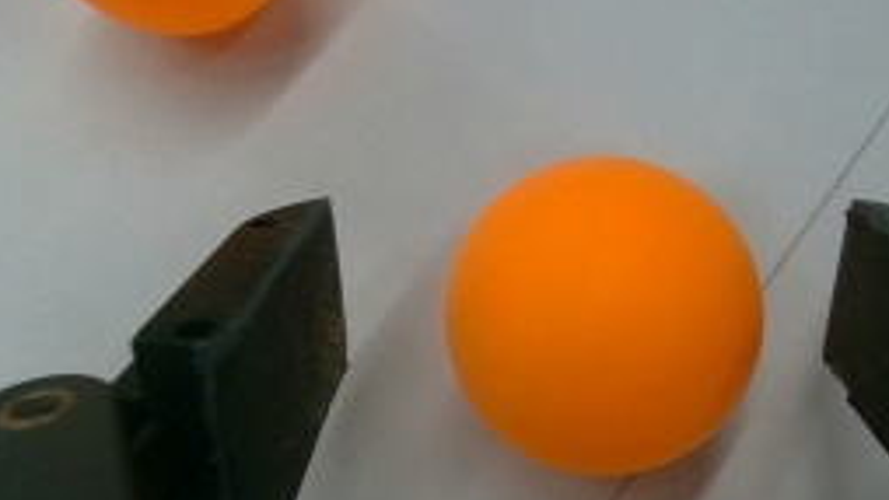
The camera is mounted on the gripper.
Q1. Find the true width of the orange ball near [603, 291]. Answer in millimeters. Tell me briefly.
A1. To grasp the orange ball near [603, 291], the gripper must open about 37 millimeters.

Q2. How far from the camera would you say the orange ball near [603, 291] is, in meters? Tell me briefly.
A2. Measured from the camera, the orange ball near [603, 291] is 0.081 meters away.

